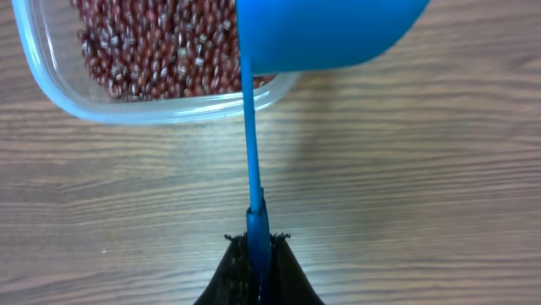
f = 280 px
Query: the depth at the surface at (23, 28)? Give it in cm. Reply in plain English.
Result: From the lens, the surface at (23, 28) is about 15.0 cm away.
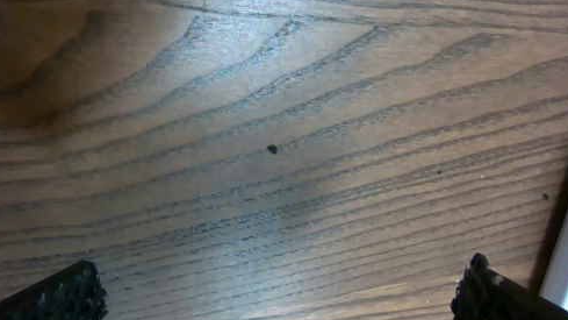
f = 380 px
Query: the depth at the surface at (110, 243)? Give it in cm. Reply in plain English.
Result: From the lens, the surface at (110, 243) is about 13.6 cm away.
